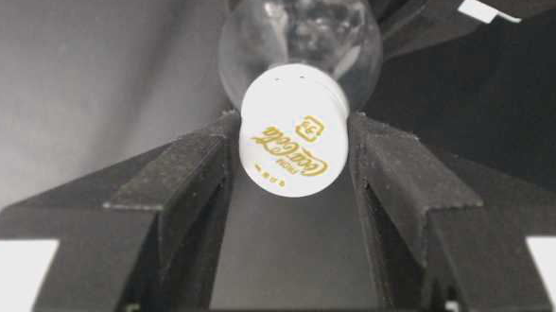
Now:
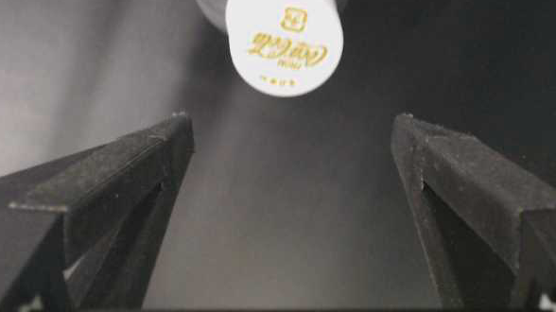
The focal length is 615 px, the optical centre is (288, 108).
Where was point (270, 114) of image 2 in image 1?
hidden
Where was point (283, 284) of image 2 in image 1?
out of view
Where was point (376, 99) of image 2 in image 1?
hidden
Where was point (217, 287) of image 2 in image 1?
out of view
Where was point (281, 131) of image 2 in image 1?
hidden
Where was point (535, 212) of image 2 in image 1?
on the gripper
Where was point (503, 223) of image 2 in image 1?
on the gripper
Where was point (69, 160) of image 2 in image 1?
on the gripper
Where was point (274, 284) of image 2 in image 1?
out of view
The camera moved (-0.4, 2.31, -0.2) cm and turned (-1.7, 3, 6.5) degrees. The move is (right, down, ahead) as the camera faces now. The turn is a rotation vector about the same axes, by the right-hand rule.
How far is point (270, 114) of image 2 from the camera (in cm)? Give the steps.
Same point in image 1: hidden, so can't triangulate
Depth by eye ≈ 34.8 cm
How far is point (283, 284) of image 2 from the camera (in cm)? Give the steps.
Same point in image 1: out of view, so can't triangulate
Depth by eye ≈ 39.6 cm
